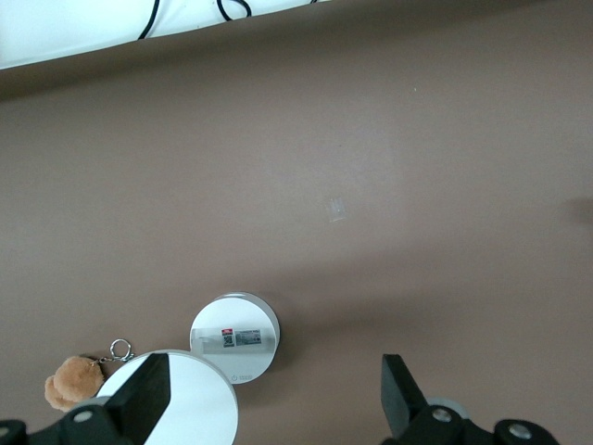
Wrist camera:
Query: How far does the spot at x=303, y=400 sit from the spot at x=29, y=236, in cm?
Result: 46.4cm
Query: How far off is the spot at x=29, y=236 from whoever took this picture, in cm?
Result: 52.1cm
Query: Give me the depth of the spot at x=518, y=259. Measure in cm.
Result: 48.5cm
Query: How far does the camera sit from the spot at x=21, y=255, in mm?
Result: 522mm
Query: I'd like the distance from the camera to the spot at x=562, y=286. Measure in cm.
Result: 48.3cm
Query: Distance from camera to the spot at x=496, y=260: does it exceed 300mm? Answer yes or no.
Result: yes
